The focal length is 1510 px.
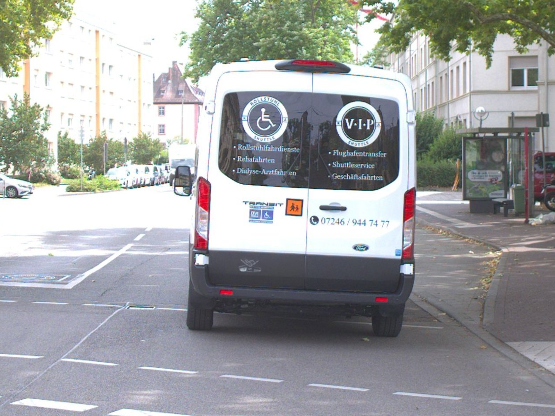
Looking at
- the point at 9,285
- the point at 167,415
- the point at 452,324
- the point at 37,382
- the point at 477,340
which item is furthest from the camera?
the point at 9,285

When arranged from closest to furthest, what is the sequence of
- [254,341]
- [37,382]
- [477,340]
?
[37,382], [254,341], [477,340]

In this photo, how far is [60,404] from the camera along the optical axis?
955 centimetres

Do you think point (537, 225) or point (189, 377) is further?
point (537, 225)

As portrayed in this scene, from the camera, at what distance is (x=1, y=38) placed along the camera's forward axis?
5591cm

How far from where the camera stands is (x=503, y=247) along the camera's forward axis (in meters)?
30.6

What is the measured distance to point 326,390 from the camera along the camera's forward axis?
422 inches

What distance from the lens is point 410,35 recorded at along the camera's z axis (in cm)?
4502

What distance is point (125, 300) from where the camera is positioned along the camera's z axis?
680 inches

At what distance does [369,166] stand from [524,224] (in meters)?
25.6

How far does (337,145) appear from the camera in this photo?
12790 mm

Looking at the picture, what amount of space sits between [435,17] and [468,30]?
6.36 ft

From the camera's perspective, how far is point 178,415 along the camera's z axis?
938 centimetres

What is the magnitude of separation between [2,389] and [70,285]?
9.22m

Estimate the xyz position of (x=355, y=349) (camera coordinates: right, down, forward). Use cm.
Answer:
(68, 124, 1343)

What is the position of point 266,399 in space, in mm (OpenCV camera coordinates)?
(-72, 1249, 9934)

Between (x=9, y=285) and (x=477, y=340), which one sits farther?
(x=9, y=285)

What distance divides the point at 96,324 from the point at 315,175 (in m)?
2.90

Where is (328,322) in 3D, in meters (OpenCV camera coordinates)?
(0.46, 1.03, 13.75)

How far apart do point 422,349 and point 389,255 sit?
1.25 m

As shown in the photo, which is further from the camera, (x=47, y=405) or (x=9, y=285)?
(x=9, y=285)

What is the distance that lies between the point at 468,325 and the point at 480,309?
1288 mm

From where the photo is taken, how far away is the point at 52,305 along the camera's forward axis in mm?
16415
